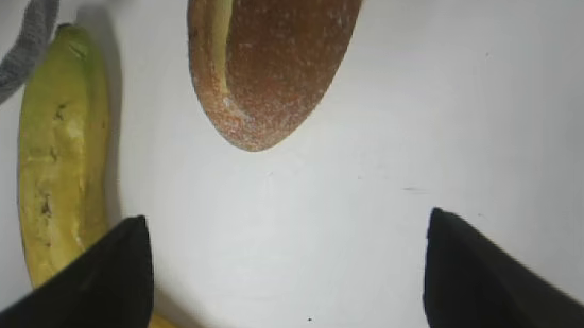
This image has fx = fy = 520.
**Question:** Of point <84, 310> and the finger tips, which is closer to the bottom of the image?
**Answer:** point <84, 310>

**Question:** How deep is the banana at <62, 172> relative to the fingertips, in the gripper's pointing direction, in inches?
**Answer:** 5 in

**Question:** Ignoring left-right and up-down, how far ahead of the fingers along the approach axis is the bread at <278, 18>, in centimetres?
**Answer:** 10 cm

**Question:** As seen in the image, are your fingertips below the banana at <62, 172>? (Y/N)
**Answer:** Y

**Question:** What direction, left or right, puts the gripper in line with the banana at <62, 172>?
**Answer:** left

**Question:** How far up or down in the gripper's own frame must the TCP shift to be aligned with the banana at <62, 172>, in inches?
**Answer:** down by 2 in

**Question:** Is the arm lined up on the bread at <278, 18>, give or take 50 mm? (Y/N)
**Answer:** Y

